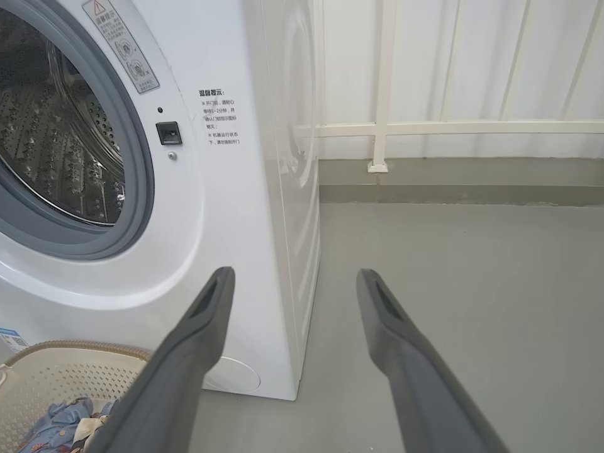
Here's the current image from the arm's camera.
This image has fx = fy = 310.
Find the distance between the spot at pixel (306, 204) and the camera. In cm, please. 53.2
From this vantage point, how far off is the spot at pixel (526, 147)? In cm, please. 108.4
Between the spot at pixel (306, 204) and the spot at pixel (409, 274), how far is it? In cm, please. 38.4
Q: distance between the spot at pixel (356, 351) and the spot at pixel (302, 178)? In cm, please. 34.3
Let me know how far beyond the spot at pixel (376, 399) the spot at pixel (409, 274) sits along the viewing direction. In cm, please. 26.3
depth of the spot at pixel (302, 178)
In cm, please. 48.2
